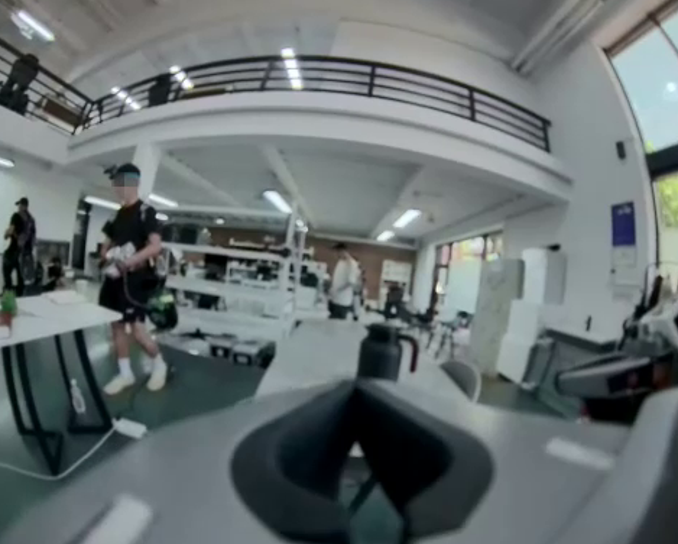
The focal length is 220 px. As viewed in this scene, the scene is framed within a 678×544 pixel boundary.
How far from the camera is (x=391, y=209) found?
4.120m

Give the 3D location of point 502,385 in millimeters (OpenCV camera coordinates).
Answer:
(1810, 1272, 1892)

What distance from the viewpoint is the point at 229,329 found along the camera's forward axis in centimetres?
211.3

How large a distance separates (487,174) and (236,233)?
243.00 inches

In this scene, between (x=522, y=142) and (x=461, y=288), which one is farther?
(x=461, y=288)

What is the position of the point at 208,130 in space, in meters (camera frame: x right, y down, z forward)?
(-1.361, -1.460, 1.863)

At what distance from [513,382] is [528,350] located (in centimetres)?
43.8

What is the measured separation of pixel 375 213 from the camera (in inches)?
188.91

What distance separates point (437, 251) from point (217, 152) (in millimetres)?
5064

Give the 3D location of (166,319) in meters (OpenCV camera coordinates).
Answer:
(-1.401, 0.375, 1.506)

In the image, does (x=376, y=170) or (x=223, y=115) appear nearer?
(x=223, y=115)

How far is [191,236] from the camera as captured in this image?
2115 mm

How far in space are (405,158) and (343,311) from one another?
2273 mm

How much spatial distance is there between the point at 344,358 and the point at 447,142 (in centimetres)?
215.4

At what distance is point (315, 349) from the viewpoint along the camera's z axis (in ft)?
2.990

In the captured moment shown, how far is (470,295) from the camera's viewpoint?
4.348 m

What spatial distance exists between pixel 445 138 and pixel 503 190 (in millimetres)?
1597

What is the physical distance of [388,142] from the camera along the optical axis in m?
1.825

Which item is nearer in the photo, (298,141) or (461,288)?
(298,141)

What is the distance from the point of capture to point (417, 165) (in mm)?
2471

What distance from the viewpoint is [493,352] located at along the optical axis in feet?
8.229

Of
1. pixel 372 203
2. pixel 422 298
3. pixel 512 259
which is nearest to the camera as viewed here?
pixel 512 259

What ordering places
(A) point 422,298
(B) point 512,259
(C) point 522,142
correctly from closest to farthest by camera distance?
1. (C) point 522,142
2. (B) point 512,259
3. (A) point 422,298
